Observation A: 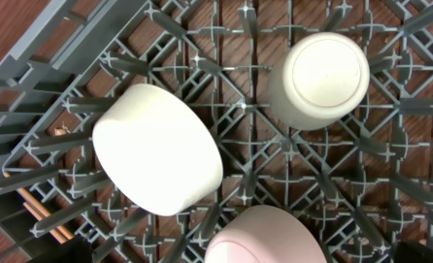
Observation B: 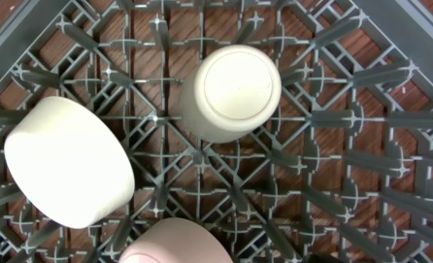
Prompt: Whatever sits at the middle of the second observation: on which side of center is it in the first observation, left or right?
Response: Right

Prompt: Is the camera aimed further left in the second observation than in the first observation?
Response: No

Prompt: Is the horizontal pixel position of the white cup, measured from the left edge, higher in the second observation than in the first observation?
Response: No

